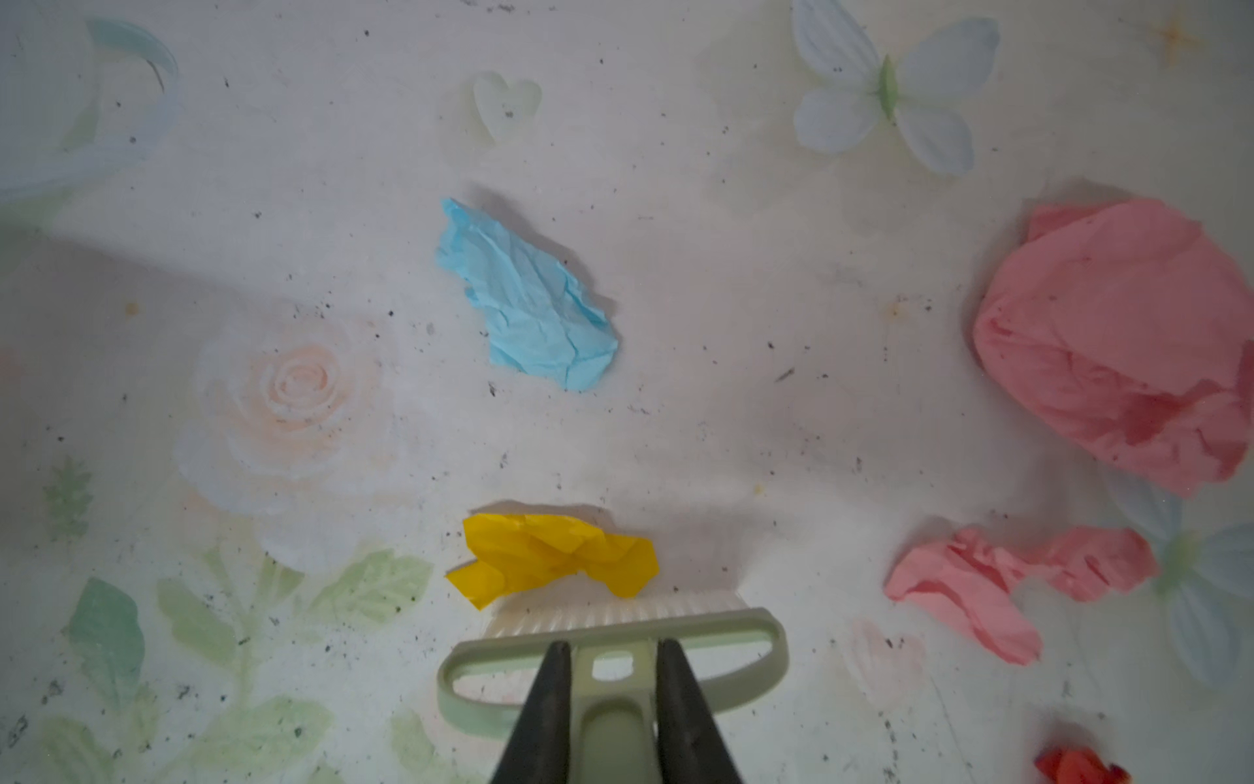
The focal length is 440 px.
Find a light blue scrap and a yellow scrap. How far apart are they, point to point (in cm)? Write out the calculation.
Light blue scrap: at (530, 299), depth ≈ 18.7 cm
Yellow scrap: at (556, 553), depth ≈ 18.5 cm
Offset across the image ≈ 10.1 cm
Depth offset = 18.7 - 18.5 = 0.2 cm
Total distance = √(offset across the image² + depth offset²) = √(10.1² + 0.2²) = 10.1 cm
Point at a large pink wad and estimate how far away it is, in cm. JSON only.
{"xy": [1112, 340], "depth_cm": 17.5}
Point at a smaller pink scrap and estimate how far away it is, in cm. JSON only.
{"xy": [977, 583], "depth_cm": 17.7}
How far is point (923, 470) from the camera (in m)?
0.198
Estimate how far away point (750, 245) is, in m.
0.207
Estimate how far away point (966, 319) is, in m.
0.204
